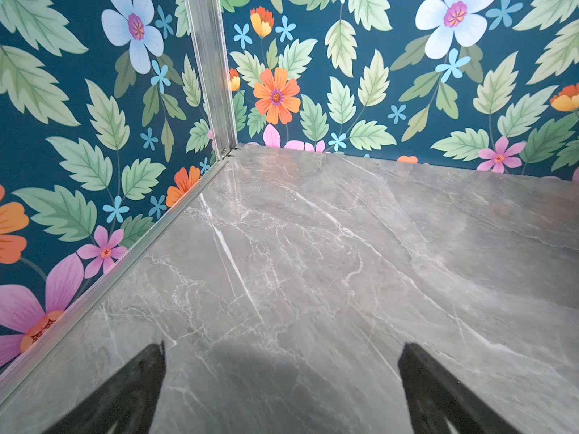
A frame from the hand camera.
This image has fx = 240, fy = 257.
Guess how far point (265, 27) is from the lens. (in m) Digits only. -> 0.385
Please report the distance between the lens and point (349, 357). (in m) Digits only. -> 0.183
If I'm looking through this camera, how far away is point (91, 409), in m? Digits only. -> 0.063
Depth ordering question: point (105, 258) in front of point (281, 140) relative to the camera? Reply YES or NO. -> YES
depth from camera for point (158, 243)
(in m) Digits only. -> 0.283
